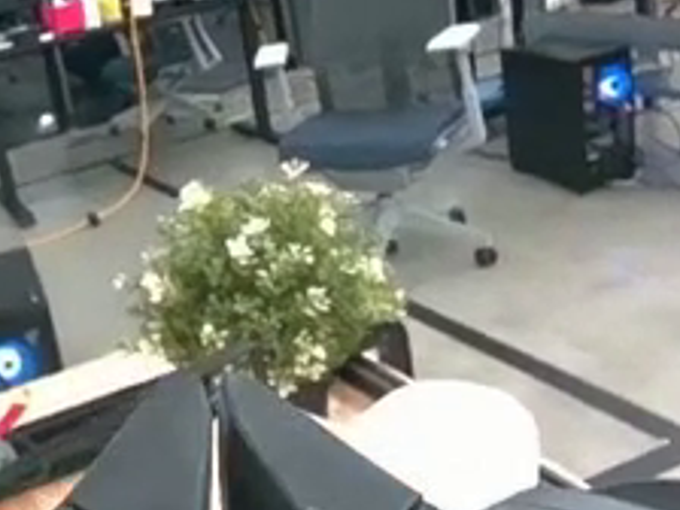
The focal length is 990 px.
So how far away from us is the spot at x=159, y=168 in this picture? about 4.63 m
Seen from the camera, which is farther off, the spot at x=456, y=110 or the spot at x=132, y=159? the spot at x=132, y=159
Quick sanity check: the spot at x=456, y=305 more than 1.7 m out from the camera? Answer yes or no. yes
